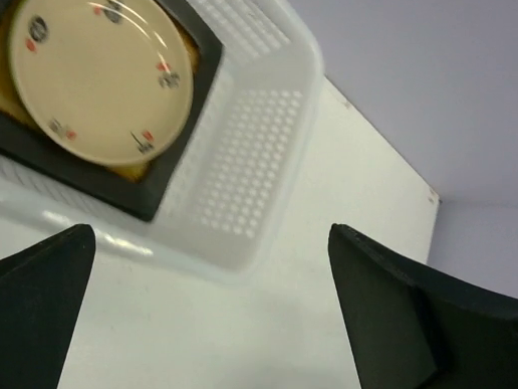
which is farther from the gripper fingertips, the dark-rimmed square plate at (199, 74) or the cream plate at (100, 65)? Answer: dark-rimmed square plate
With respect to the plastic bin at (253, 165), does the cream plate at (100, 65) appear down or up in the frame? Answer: up
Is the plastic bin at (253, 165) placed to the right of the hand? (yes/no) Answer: Yes.
